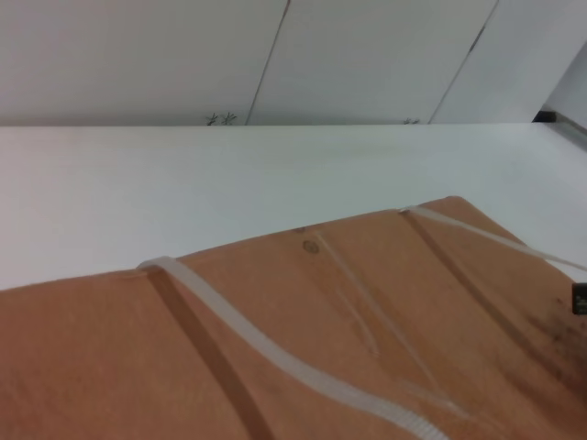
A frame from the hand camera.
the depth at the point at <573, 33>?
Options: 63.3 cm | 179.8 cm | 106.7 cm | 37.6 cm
106.7 cm
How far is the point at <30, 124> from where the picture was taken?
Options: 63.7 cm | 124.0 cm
63.7 cm
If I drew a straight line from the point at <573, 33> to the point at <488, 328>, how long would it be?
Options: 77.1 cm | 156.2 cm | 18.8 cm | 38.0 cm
77.1 cm
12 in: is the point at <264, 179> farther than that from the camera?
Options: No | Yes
Yes
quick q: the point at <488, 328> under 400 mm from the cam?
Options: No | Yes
No
